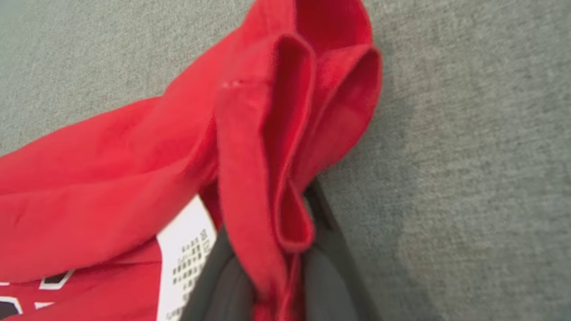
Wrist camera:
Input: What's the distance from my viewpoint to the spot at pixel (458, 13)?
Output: 11.0 centimeters.
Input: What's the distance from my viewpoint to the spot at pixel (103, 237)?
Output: 13.3 centimeters.
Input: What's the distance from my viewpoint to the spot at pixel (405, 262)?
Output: 10.1 centimeters.
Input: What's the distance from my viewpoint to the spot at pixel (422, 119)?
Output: 10.8 centimeters.
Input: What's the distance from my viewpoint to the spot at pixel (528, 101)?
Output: 9.6 centimeters.
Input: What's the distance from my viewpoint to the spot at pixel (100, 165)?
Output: 14.9 centimeters.
